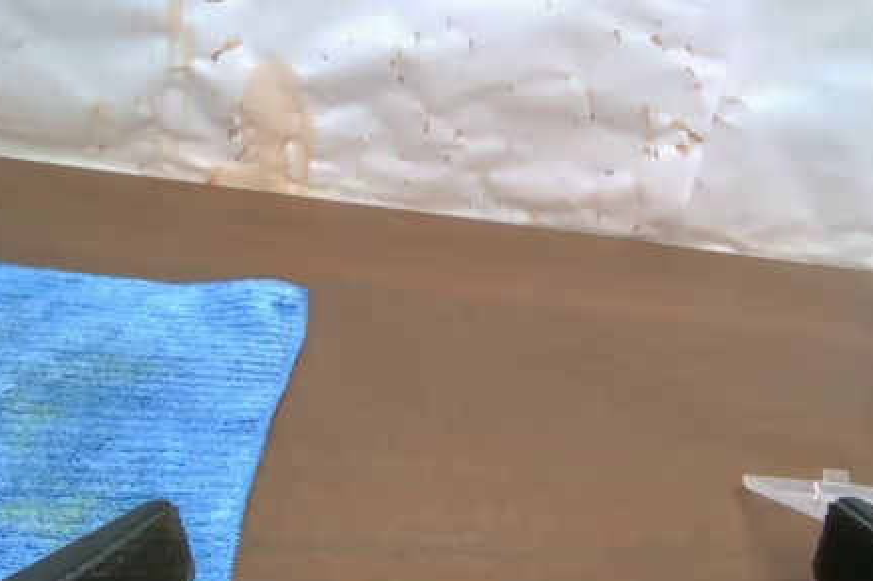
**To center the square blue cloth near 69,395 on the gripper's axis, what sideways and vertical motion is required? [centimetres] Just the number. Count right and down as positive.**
(-23, 12)

